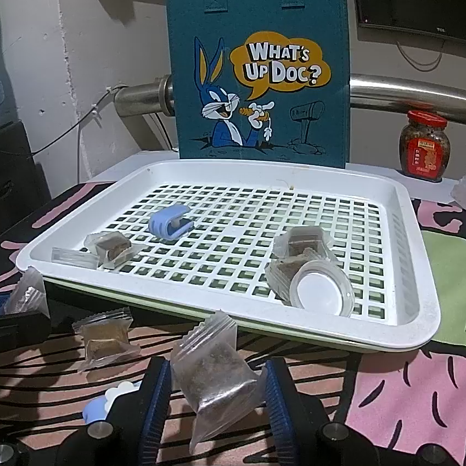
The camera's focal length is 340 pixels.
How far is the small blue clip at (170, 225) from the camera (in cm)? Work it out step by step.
True size ≈ 2.9 cm
Edge pixels: (165, 208), (175, 239)
Size in the image = √((175 - 165)² + (239 - 208)²) = 33 px
Depth = focal length × true size / size in the image = 340 × 2.9 / 33 = 29.9 cm
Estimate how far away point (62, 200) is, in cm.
44.8
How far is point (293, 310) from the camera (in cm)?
17.3
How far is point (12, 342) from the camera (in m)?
0.147
